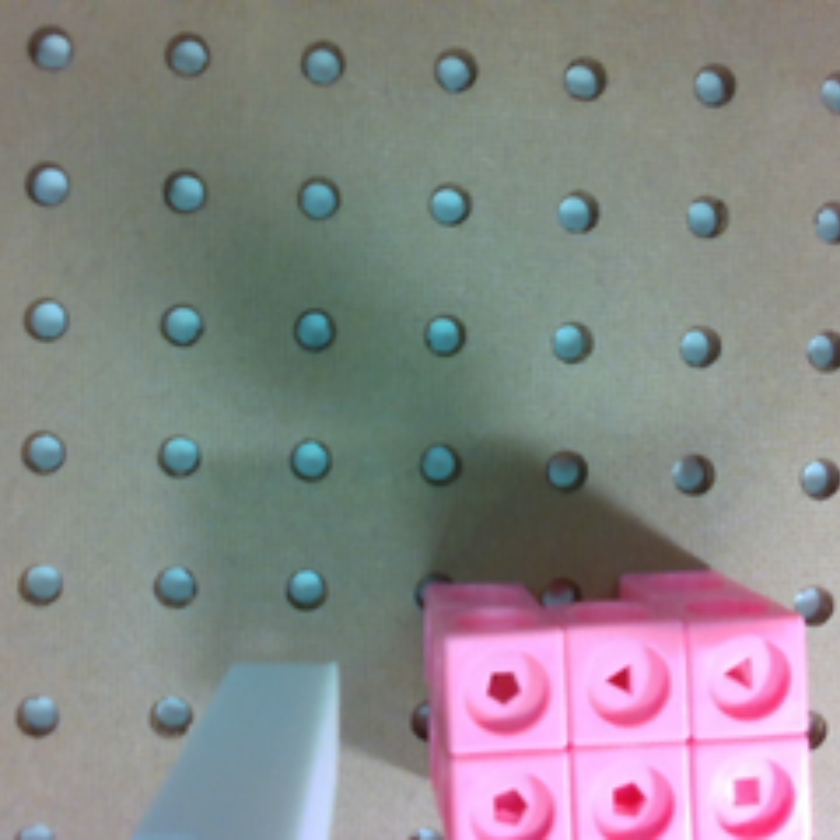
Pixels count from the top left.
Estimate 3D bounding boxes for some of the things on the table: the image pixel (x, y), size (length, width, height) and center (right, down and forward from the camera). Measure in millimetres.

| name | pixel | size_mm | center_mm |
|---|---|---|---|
| pink plastic block | [498, 670] | [20, 20, 36] | [11, 41, 182] |

